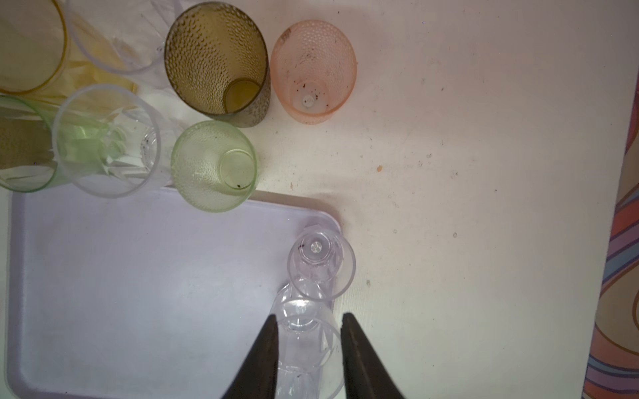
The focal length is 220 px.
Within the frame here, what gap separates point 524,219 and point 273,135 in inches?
13.75

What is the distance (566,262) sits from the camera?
312 millimetres

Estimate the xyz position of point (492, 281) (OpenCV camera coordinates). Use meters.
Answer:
(0.248, 0.103, 0.301)

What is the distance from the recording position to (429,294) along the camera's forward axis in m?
0.30

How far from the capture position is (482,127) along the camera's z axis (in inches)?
11.27

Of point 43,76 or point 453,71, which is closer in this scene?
point 43,76

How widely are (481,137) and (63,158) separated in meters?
0.43

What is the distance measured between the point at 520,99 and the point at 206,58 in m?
0.37

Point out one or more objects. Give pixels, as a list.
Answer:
- olive-brown glass (216, 62)

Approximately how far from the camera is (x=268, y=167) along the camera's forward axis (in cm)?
27.5

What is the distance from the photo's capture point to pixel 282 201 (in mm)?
279

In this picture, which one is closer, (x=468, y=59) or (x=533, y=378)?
(x=468, y=59)

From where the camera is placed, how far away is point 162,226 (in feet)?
0.91

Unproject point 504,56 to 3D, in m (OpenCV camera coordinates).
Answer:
(0.246, -0.168, 0.280)

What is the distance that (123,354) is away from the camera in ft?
0.93

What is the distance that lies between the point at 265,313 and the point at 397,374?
19.7cm

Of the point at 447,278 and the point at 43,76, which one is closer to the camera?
the point at 43,76

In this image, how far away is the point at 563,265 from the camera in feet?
1.02
